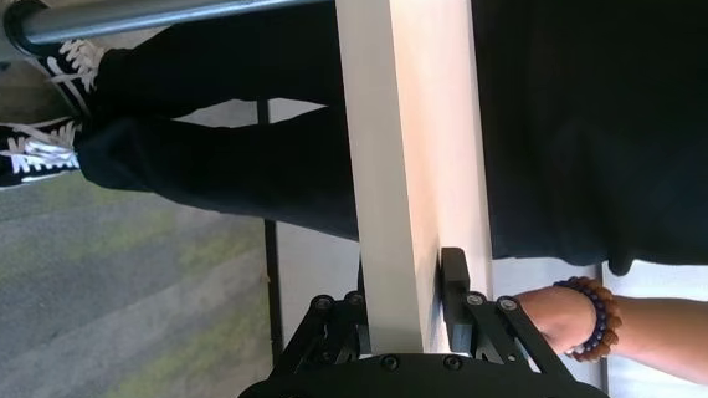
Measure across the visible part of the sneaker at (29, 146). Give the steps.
Actual size: about 9.1 cm
Edges: (28, 126), (33, 182)
Size in the image = sqrt((33 - 28)^2 + (182 - 126)^2) = 56 px
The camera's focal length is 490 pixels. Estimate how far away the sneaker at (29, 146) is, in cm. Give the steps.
Distance from the camera = focal length * actual size / size in the image = 490 * 9.1 / 56 = 79.6 cm
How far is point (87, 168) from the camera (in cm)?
81.2
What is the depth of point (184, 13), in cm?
37.1
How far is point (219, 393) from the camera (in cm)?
131.3
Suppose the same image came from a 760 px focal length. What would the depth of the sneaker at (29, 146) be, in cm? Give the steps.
Distance from the camera = focal length * actual size / size in the image = 760 * 9.1 / 56 = 123.5 cm
